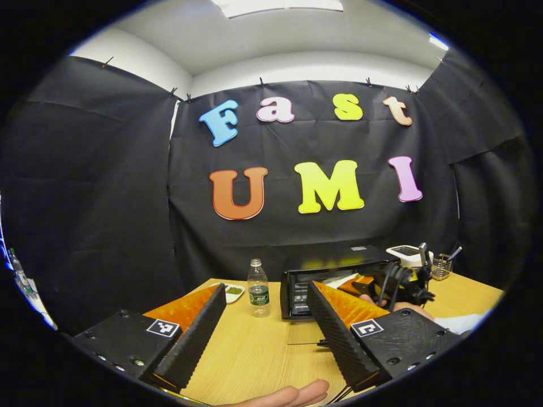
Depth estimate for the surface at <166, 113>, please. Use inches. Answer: approximately 32.7 inches
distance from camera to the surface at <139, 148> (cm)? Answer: approximately 68.7 centimeters
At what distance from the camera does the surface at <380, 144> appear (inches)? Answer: approximately 32.4 inches
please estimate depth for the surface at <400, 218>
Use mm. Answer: approximately 743 millimeters
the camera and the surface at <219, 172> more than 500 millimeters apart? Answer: yes
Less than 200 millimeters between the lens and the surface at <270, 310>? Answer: no
